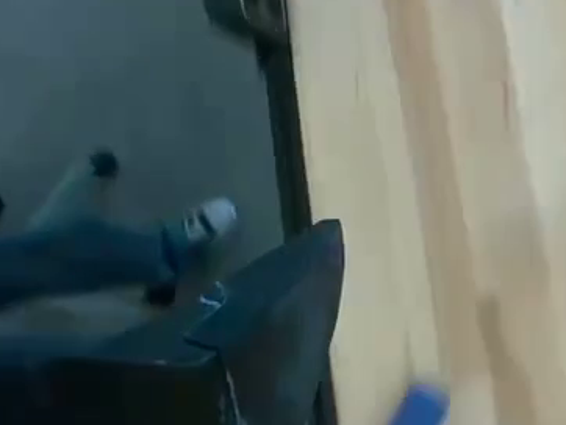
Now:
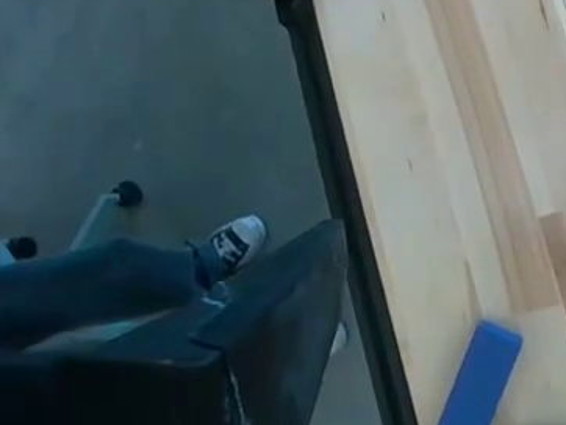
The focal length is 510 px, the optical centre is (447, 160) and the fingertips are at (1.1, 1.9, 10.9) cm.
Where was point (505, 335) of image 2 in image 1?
[434, 395]
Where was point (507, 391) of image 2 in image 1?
out of view
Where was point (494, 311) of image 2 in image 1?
[426, 373]
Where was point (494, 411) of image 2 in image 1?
out of view
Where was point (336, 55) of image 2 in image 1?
[310, 122]
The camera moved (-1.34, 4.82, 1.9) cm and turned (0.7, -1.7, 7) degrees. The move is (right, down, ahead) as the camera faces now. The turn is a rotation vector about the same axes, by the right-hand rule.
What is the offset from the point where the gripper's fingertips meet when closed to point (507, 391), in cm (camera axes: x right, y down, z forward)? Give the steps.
Match in image 1: out of view, so can't triangulate
Depth by eye ≈ 27.5 cm
Right of the camera = (x - centre x) * depth / focal length = (507 - 447) * 27.5 / 510 = 3.2 cm
Down from the camera = (y - centre y) * depth / focal length = (391 - 160) * 27.5 / 510 = 12.5 cm
From the fingertips = (right, down, depth) - fingertips = (3.2, 12.5, 27.5) - (1.1, 1.9, 10.9) = (2.1, 10.6, 16.6) cm
Would the fingertips close on that exact spot? no
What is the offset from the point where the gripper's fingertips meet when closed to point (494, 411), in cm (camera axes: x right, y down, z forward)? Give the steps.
Match in image 1: out of view, so can't triangulate
Depth by eye ≈ 26.7 cm
Right of the camera ≈ 2.5 cm
Down from the camera ≈ 13.3 cm
From the fingertips = (right, down, depth) - fingertips = (2.5, 13.3, 26.7) - (1.1, 1.9, 10.9) = (1.4, 11.4, 15.8) cm
Would the fingertips close on that exact spot? no
